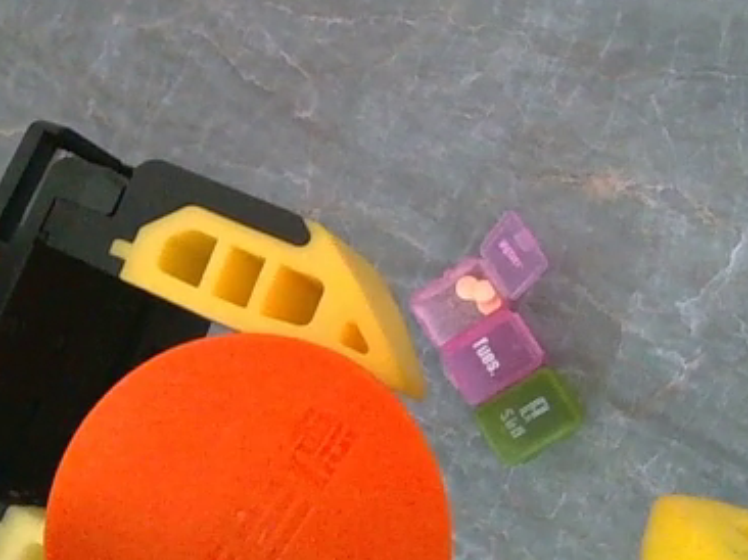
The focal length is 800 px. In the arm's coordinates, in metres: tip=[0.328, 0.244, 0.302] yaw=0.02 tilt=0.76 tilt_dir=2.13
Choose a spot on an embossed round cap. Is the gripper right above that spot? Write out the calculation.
Embossed round cap: at (252, 536)
Where the gripper would land: (327, 529)
Gap right in the image ≈ -0.008 m
Gap up in the image ≈ -0.001 m
Image right, in the arm's axes = (cos(yaw), sin(yaw)) = (cos(0.02), sin(0.02)) = (1.000, 0.020)
Image up, in the arm's axes = (-sin(yaw), cos(yaw)) = (-0.020, 1.000)
Move = gap right × image right + gap up × image up = -0.008 × (1.000, 0.020) + (-0.001) × (-0.020, 1.000) = (-0.008, -0.001) m
New position = tip + move = (0.328, 0.244) + (-0.008, -0.001) = (0.320, 0.243) m
Length of the move = √((-0.008)² + (-0.001)²) = 0.008 m
Lined up (within 0.02 m)? 0.008 < 0.02, so yes
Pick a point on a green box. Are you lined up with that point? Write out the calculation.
Green box: at (534, 413)
Where the gripper would land: (327, 529)
Gap right in the image ≈ -0.026 m, ignoring height (the point only appears right of the landing spot because of the viewpoint)
Gap up in the image ≈ 0.002 m
Image right, in the arm's axes = (cos(yaw), sin(yaw)) = (cos(0.02), sin(0.02)) = (1.000, 0.020)
Image up, in the arm's axes = (-sin(yaw), cos(yaw)) = (-0.020, 1.000)
Move = gap right × image right + gap up × image up = -0.026 × (1.000, 0.020) + 0.002 × (-0.020, 1.000) = (-0.026, 0.001) m
New position = tip + move = (0.328, 0.244) + (-0.026, 0.001) = (0.302, 0.245) m
Length of the move = √((-0.026)² + 0.001²) = 0.026 m
Lined up (within 0.02 m)? 0.026 ≥ 0.02, so no
